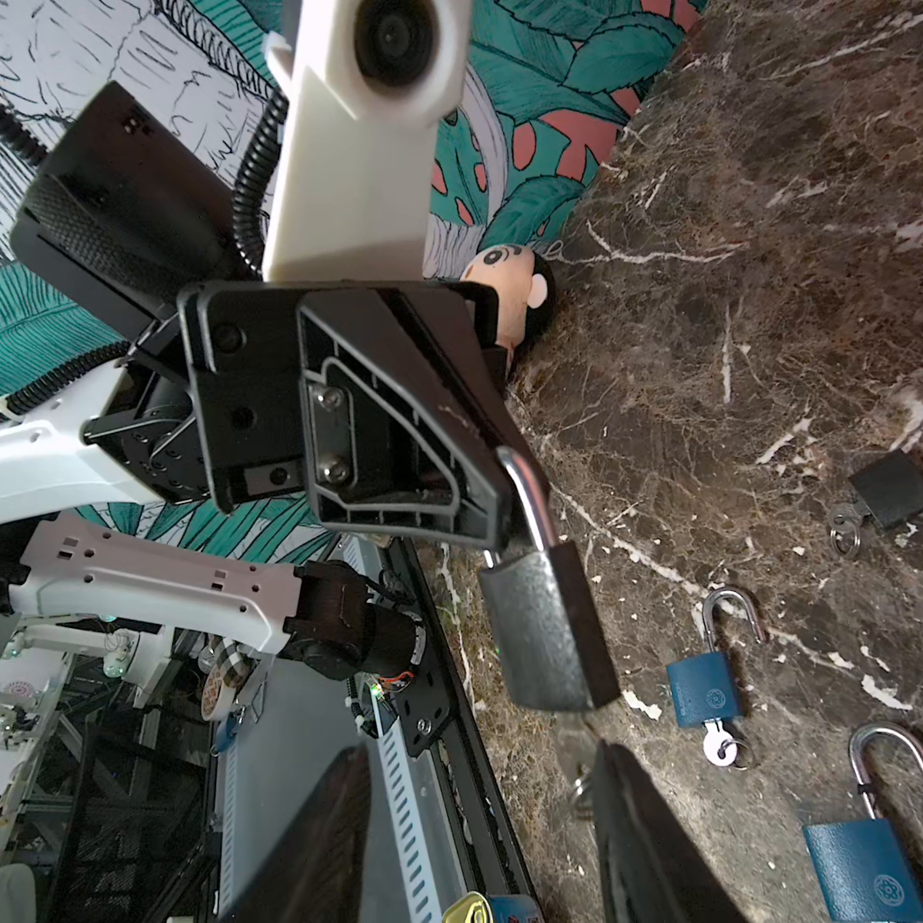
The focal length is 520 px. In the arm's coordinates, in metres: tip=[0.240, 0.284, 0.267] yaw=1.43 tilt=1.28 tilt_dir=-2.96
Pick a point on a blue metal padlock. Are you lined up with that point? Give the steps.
Blue metal padlock: pixel (870, 889)
Where the gripper would land if lowered straight down: (870, 855)
Error right in the picture ≈ -0.005 m
Error up in the picture ≈ -0.012 m
Picture right, in the arm's axes = (cos(yaw), sin(yaw)) = (cos(1.43), sin(1.43)) = (0.140, 0.990)
Picture up, in the arm's axes = (-sin(yaw), cos(yaw)) = (-0.990, 0.140)
Move = error right × picture right + error up × picture up = -0.005 × (0.140, 0.990) + (-0.012) × (-0.990, 0.140) = (0.011, -0.007) m
Target = tip + move = (0.240, 0.284) + (0.011, -0.007) = (0.251, 0.277) m
Distance to move = √(0.011² + (-0.007)²) = 0.013 m
Lined up (within 0.02 m)? 0.013 < 0.02, so yes
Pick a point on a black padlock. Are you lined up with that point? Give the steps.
Black padlock: pixel (537, 588)
Where the gripper would land if lowered straight down: (870, 855)
Error right in the picture ≈ 0.021 m (measured parallel to the ground, though from here the point appears left of the landing spot)
Error up in the picture ≈ 0.025 m
Picture right, in the arm's axes = (cos(yaw), sin(yaw)) = (cos(1.43), sin(1.43)) = (0.140, 0.990)
Picture up, in the arm's axes = (-sin(yaw), cos(yaw)) = (-0.990, 0.140)
Move = error right × picture right + error up × picture up = 0.021 × (0.140, 0.990) + 0.025 × (-0.990, 0.140) = (-0.022, 0.024) m
Target = tip + move = (0.240, 0.284) + (-0.022, 0.024) = (0.218, 0.308) m
Distance to move = √((-0.022)² + 0.024²) = 0.033 m
Lined up (within 0.02 m)? 0.033 ≥ 0.02, so no
